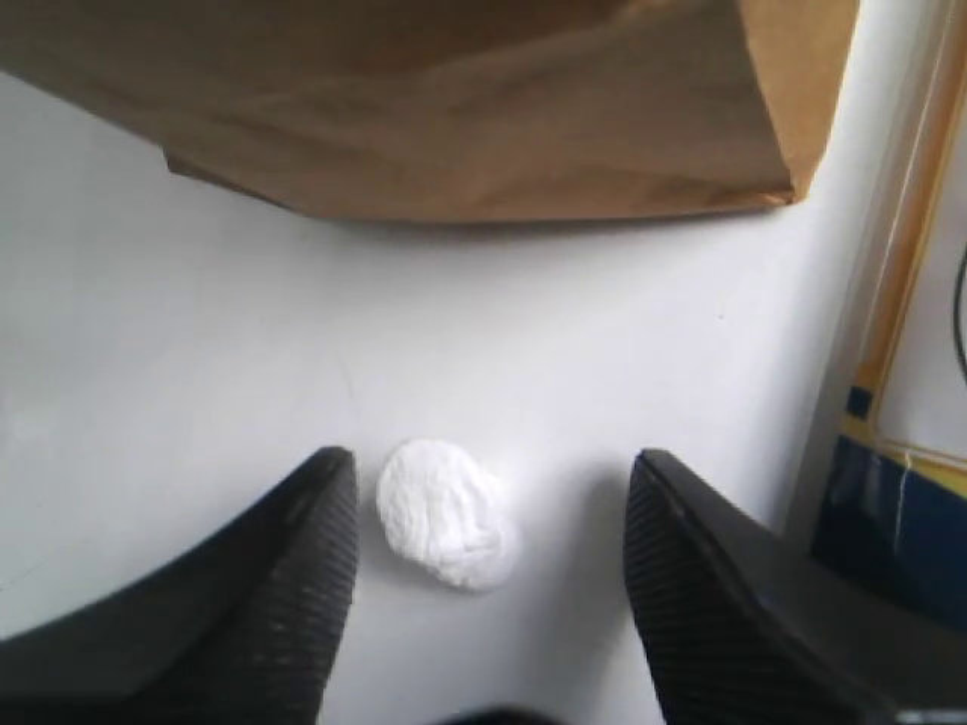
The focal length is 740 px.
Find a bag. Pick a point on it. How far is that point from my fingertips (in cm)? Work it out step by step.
Where the fingertips would meet: pixel (493, 541), depth ≈ 12.0 cm
Bag: pixel (370, 109), depth ≈ 8.6 cm
Forward = object depth − fingertip depth = 8.6 − 12.0 = -3.4 cm
Right of the fingertips ≈ -1.4 cm
Down from the fingertips ≈ -5.9 cm
Total distance = √(forward² + right² + down²) = √((-3.4)² + (-1.4)² + (-5.9)²) = 7.0 cm
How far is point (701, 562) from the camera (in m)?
0.086
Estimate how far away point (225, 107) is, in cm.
8.9
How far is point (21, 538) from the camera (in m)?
0.183
